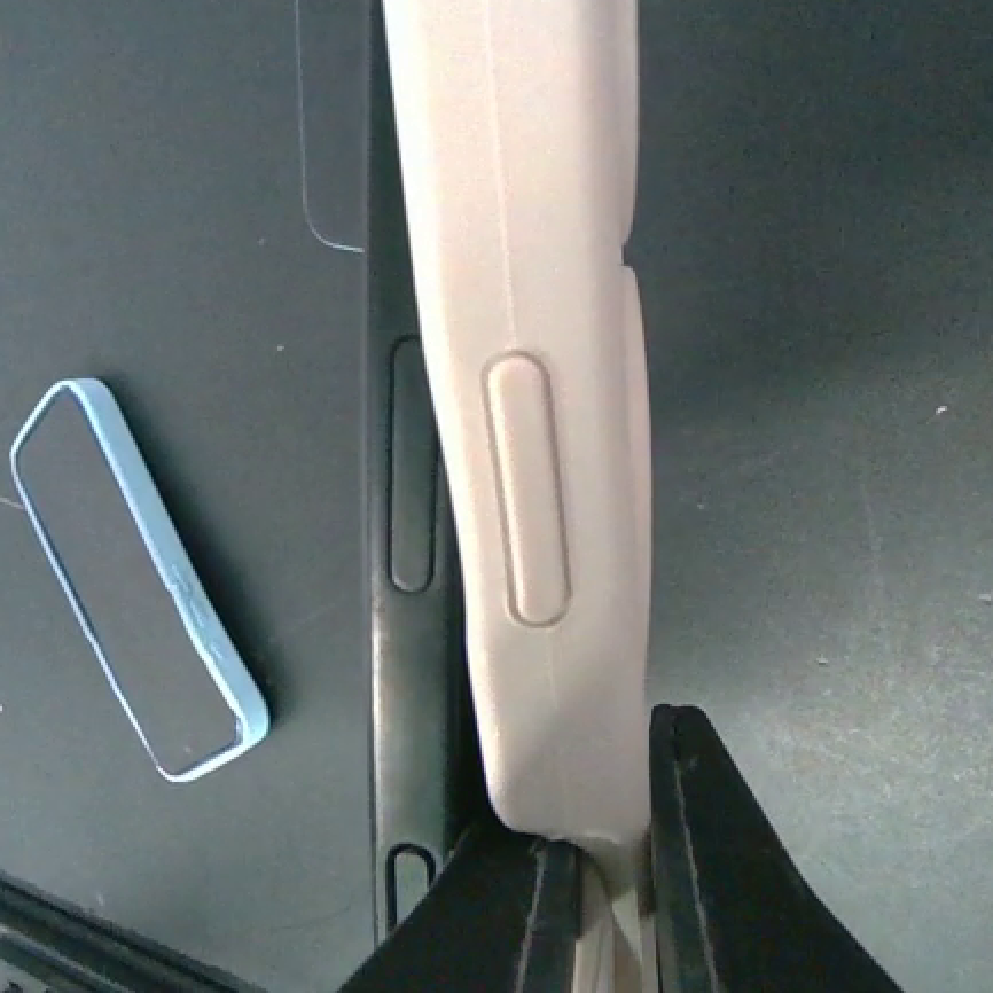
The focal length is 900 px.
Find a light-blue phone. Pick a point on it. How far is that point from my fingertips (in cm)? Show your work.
Where the fingertips would meet: at (613, 757), depth ≈ 9.6 cm
Light-blue phone: at (141, 583), depth ≈ 33.0 cm
Ahead = object depth - fingertip depth = 33.0 - 9.6 = 23.4 cm
Right of the fingertips ≈ -16.8 cm
Down from the fingertips ≈ 1.8 cm
Straight-line distance = sqrt(ahead^2 + right^2 + down^2) = sqrt(23.4^2 + (-16.8)^2 + 1.8^2) = 28.9 cm
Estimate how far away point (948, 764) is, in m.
0.194
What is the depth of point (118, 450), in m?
0.322
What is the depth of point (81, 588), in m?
0.356
